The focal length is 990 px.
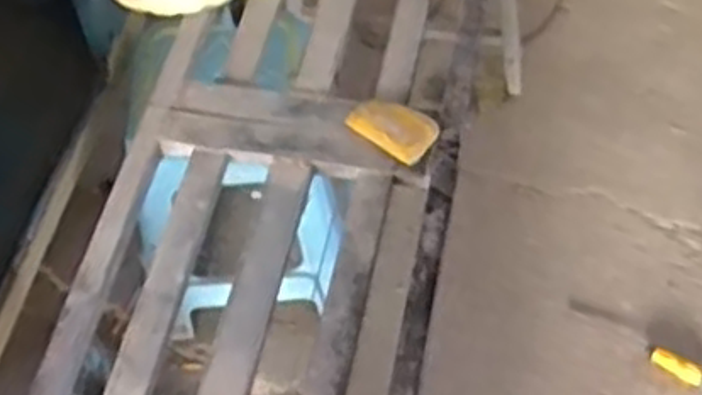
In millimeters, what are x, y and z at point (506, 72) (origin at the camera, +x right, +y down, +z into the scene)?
(329, -266, 2086)

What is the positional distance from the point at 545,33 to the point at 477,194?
1.715 feet

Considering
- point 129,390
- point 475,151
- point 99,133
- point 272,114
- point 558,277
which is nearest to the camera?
point 129,390

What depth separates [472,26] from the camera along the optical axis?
126.1 cm

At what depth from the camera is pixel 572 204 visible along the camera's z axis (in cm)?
191.5

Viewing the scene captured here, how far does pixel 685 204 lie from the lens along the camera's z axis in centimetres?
193.1

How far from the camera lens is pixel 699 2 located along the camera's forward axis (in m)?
2.232

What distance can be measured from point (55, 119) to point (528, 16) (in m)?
1.211

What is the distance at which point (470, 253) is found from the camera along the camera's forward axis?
1.896m

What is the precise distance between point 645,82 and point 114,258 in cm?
136.6

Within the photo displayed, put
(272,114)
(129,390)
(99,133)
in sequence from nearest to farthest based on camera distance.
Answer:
(129,390)
(272,114)
(99,133)

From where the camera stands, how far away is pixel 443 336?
5.987 ft

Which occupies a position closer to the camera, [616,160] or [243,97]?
[243,97]

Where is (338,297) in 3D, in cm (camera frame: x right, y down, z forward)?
(-1.3, 10.3, 103.1)

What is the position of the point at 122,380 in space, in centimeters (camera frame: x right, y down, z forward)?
(-22.6, 18.1, 99.3)

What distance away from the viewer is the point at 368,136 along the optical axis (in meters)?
1.143

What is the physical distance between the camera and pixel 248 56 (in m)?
1.281

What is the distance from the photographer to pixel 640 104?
2038 mm

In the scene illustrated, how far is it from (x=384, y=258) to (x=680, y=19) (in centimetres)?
99.9

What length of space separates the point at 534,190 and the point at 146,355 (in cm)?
111.0

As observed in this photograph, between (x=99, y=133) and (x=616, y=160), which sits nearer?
(x=99, y=133)

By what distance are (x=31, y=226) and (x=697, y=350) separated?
1.148 m

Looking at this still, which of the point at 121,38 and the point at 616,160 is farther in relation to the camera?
the point at 616,160
